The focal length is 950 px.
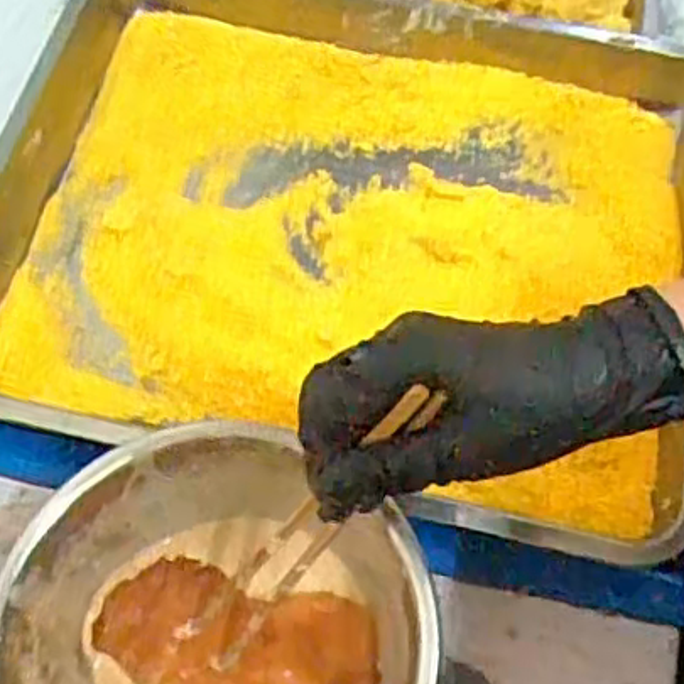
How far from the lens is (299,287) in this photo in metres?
0.600

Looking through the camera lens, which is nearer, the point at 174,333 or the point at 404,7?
the point at 174,333

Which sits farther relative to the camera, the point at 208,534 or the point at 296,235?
the point at 296,235

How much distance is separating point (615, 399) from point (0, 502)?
0.370m

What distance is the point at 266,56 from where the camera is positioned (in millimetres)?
677

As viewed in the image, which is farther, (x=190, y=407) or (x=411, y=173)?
(x=411, y=173)

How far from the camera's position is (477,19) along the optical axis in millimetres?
643

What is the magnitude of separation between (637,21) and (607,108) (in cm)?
10.5

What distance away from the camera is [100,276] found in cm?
60.3

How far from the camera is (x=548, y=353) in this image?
365 mm

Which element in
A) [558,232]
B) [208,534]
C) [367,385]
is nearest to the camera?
[367,385]

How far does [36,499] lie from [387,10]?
39.5 centimetres

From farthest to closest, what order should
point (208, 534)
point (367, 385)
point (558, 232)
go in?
point (558, 232)
point (208, 534)
point (367, 385)

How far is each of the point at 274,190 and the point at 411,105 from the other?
116mm

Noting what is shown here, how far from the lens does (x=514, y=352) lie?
0.369 meters

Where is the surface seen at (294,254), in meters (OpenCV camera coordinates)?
(-0.030, -0.057, 0.618)

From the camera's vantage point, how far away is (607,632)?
1.657 ft

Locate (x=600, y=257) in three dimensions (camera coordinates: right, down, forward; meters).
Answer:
(0.161, -0.053, 0.586)

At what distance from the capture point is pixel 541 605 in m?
0.513

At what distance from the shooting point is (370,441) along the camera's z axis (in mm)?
365

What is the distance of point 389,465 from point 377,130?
0.348m

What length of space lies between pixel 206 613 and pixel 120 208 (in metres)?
0.259

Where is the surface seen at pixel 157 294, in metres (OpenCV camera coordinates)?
(-0.113, -0.029, 0.595)
